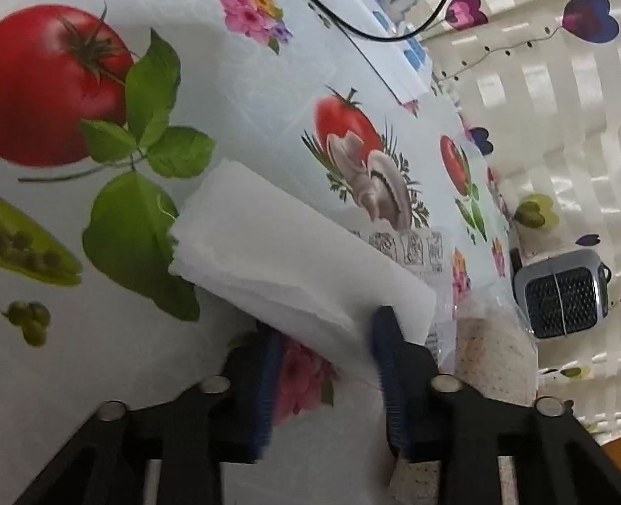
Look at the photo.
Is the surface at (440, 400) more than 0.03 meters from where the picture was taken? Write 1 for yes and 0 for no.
1
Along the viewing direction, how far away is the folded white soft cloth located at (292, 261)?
11 centimeters
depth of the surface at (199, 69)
13 centimeters
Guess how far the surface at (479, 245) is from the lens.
34 centimeters
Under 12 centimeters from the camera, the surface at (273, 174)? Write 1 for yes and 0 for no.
0
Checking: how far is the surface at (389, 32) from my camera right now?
23 centimeters
